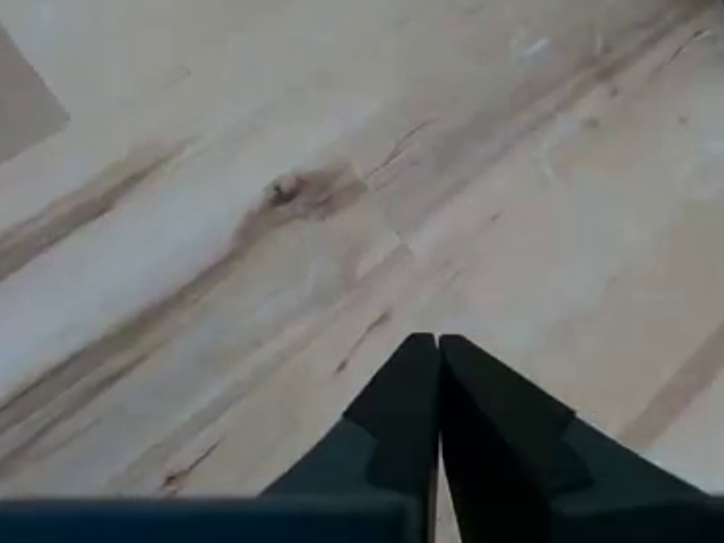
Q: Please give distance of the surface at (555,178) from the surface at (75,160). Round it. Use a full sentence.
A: The vector from the surface at (555,178) to the surface at (75,160) has a length of 15 centimeters.
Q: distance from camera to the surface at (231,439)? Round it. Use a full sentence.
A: The depth at the surface at (231,439) is 18 centimeters.
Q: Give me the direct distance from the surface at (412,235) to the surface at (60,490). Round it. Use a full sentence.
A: From the surface at (412,235) to the surface at (60,490) it is 12 centimeters.
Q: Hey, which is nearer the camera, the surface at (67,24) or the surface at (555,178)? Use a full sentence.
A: Of the surface at (67,24) and the surface at (555,178), the camera is closer to the surface at (67,24).
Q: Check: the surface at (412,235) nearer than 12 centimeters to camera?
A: Nope.
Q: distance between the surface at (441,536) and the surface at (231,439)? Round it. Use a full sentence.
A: Between the surface at (441,536) and the surface at (231,439), the distance is 7 centimeters.
